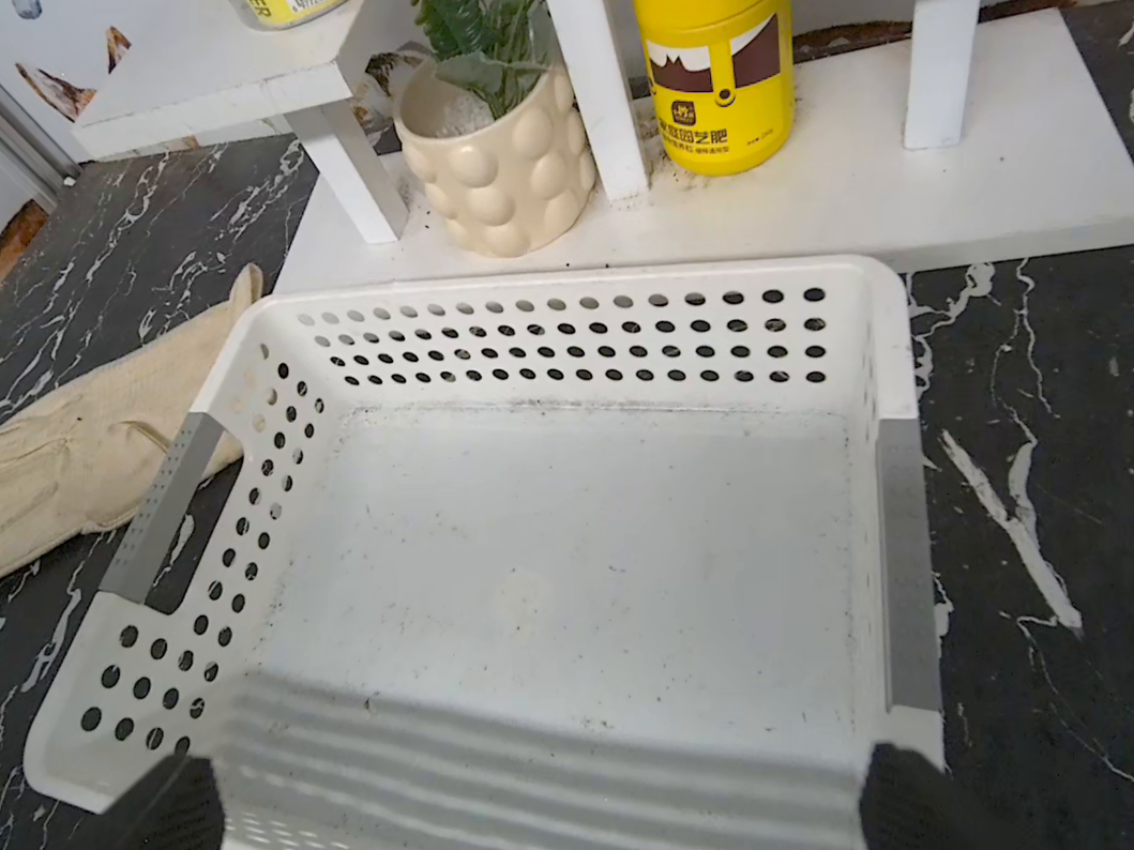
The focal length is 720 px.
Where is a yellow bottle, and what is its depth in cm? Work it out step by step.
Location: (709, 30)
Endpoints: (643, 40), (789, 13)
Apparent size = sqrt((789 - 643)**2 + (40 - 13)**2) = 148 px
True size ~ 6.8 cm
Depth = focal length * true size / apparent size = 720 * 6.8 / 148 = 33.1 cm
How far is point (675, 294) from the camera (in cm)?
29.0
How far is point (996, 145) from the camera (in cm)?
35.0
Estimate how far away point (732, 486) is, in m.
0.313
